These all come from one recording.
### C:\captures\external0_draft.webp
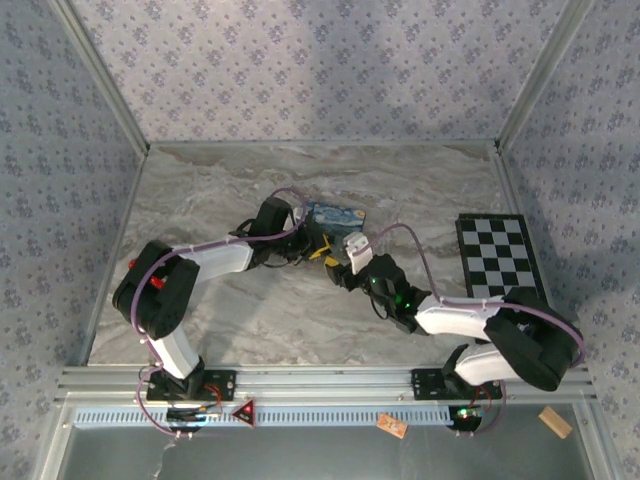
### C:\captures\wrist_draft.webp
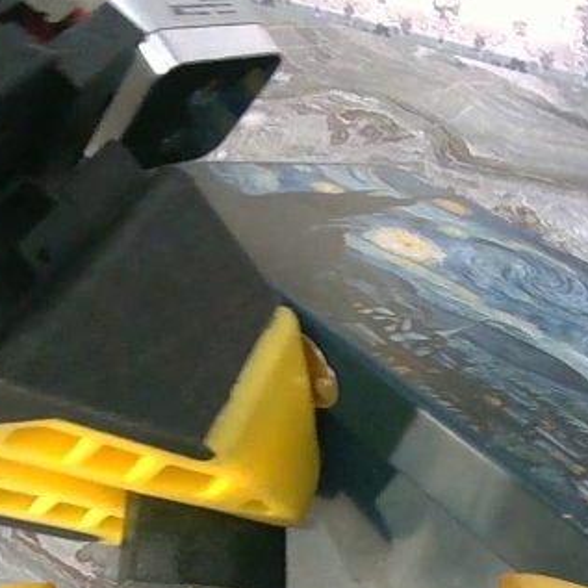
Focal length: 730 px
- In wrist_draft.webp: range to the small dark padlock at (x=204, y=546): 0.129m
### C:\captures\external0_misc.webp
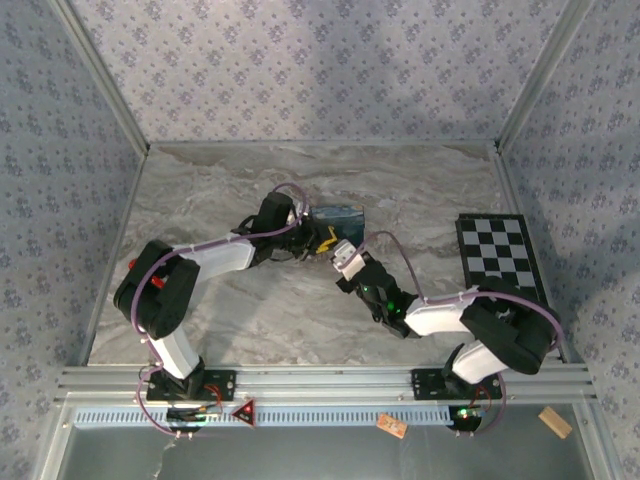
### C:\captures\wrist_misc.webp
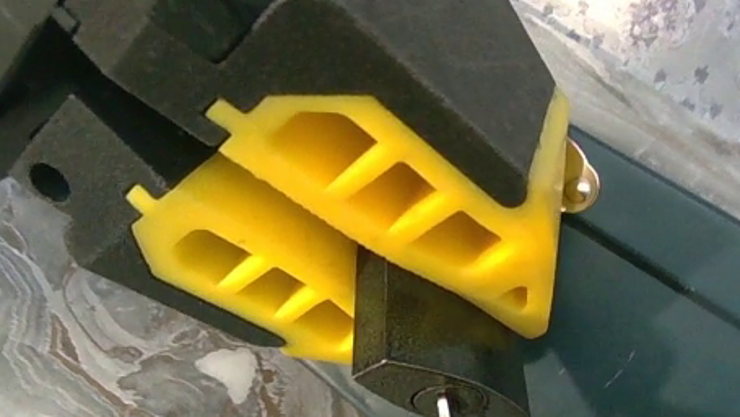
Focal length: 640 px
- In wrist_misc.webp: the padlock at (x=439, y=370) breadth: 0.019m
